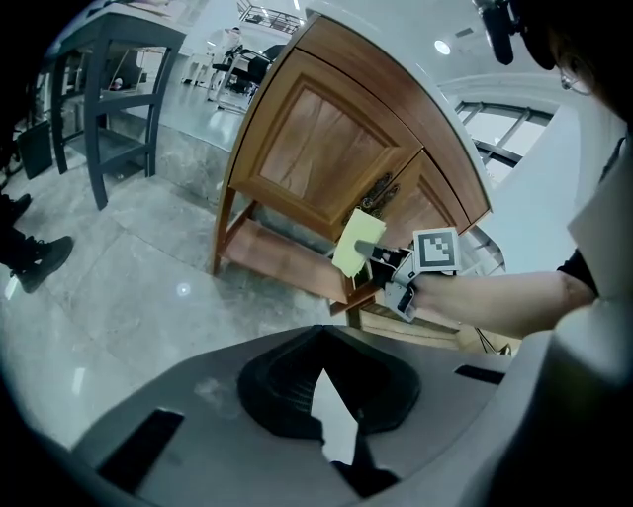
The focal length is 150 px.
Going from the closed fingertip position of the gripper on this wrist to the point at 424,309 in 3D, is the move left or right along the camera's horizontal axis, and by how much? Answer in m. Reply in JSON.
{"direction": "right", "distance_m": 0.174}

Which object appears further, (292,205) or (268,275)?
(268,275)

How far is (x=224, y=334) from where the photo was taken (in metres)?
0.41

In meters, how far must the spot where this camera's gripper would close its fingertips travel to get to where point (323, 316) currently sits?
0.62

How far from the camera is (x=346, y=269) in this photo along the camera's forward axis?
13.25 inches

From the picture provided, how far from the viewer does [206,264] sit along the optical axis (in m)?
0.50

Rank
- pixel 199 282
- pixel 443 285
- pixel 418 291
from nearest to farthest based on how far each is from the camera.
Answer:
pixel 443 285 < pixel 418 291 < pixel 199 282

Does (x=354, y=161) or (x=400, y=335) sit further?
(x=400, y=335)

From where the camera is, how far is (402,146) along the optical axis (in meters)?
0.21

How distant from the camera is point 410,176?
0.813ft

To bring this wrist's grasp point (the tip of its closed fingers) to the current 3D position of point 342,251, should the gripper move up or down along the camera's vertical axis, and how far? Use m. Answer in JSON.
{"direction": "up", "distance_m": 0.057}

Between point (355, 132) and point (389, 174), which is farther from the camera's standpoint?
point (389, 174)

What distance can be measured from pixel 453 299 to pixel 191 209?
95.9 cm

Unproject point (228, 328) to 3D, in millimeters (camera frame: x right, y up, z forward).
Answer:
(-307, -258, 433)

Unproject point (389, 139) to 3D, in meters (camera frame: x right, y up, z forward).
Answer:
(0.121, 0.197, 0.208)

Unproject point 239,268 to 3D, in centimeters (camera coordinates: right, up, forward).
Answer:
(-33.0, -6.7, 57.9)

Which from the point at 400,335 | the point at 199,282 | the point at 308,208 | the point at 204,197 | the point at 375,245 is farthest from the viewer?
the point at 400,335

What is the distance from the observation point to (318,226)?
33.5 centimetres

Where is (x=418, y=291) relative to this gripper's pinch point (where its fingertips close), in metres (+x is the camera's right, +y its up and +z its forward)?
(0.160, -0.012, 0.110)

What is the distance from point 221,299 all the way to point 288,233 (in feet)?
1.51

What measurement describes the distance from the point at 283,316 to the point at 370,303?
1.322ft

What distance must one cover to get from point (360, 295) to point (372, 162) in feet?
1.64

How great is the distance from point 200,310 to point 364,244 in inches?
21.46

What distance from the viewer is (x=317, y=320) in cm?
64.7

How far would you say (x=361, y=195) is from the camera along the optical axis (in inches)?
11.10

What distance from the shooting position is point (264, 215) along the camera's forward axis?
72.7cm

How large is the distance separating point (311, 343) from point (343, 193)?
0.27m
